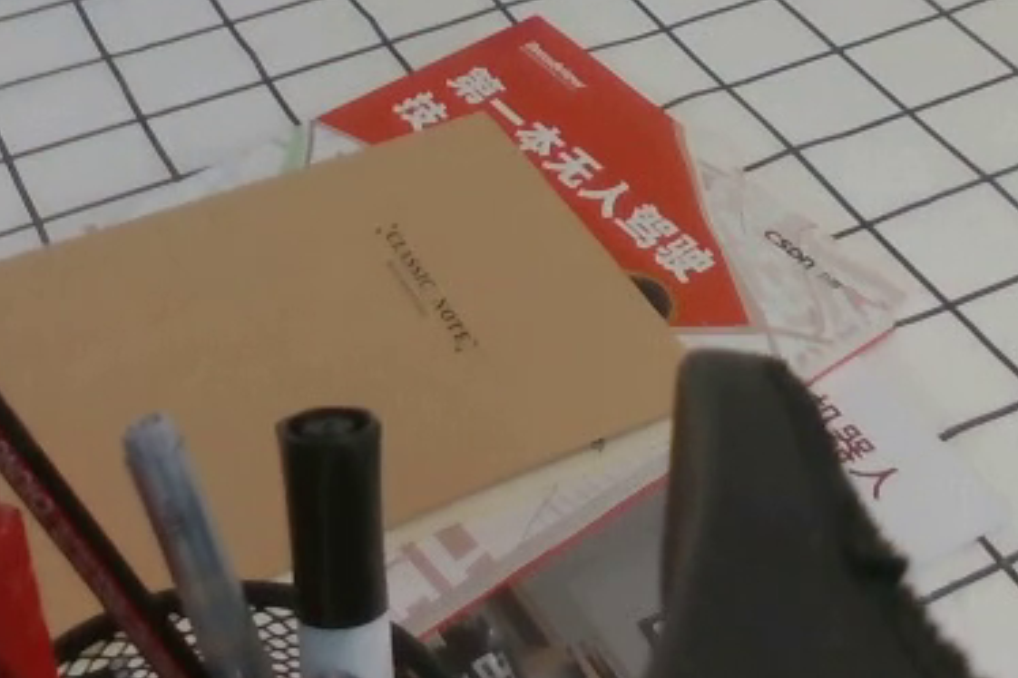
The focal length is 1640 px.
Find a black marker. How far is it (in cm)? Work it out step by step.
Pixel: (344, 663)
Edge pixels: (298, 585), (385, 580)
Size in pixels = sqrt((385 - 298)^2 + (585 - 580)^2) = 87 px
Actual size: about 1.3 cm
Depth = focal length * actual size / size in pixels = 1640 * 1.3 / 87 = 24.5 cm
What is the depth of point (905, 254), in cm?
48.9
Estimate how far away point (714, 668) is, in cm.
7.0
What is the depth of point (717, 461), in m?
0.093
